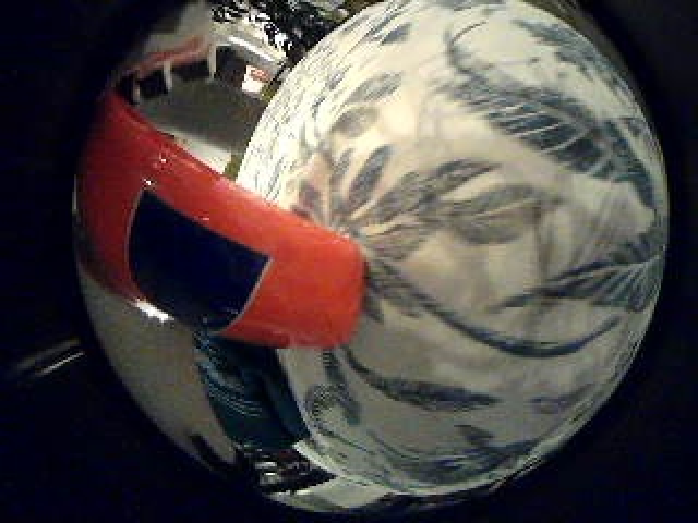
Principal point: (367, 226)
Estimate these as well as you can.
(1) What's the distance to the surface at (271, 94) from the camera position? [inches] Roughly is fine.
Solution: ~93 in.
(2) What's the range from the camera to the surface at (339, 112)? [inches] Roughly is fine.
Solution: ~4 in.
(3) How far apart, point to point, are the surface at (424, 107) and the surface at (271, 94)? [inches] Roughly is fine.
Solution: ~151 in.
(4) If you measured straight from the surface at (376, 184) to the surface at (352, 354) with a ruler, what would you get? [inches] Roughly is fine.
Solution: ~3 in.
